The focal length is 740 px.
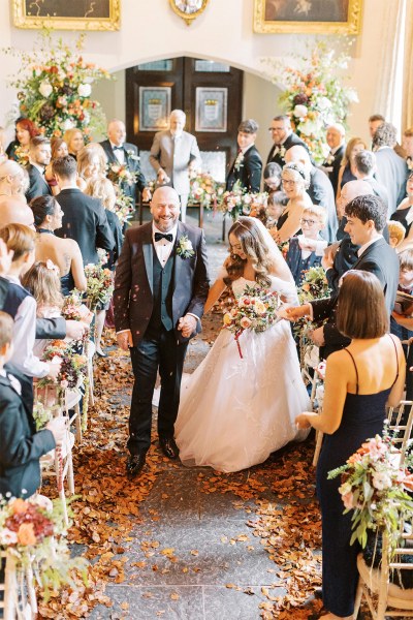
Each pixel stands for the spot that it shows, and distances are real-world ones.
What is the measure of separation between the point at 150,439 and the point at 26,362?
1.70 metres

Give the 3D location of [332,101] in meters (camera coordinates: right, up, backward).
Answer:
(1.67, 2.75, -9.76)

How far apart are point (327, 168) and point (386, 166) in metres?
1.31

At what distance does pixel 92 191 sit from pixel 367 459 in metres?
4.32

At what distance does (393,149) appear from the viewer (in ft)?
27.8

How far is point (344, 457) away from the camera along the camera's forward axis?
125 inches

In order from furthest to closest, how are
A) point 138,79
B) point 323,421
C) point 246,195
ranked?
point 138,79, point 246,195, point 323,421

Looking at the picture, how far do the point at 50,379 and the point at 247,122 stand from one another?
19.7 ft

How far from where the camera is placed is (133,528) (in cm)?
421

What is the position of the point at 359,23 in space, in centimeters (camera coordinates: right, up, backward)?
(207, 388, -1000)

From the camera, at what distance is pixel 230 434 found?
4.87 m

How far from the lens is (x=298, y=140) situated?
881 centimetres

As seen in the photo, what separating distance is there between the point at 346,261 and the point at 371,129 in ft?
16.1

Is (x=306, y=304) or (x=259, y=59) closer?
(x=306, y=304)

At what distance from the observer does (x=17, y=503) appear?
255 cm

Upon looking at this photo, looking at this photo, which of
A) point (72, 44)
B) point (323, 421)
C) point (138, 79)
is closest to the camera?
point (323, 421)

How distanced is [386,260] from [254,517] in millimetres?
1678

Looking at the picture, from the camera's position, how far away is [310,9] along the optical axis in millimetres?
10016

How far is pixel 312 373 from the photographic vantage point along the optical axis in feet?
19.4

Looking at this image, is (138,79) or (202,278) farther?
(138,79)

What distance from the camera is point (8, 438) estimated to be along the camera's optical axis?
107 inches

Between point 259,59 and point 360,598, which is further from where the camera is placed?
point 259,59

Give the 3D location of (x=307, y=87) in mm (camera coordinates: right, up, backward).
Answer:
(1309, 2893, -9609)
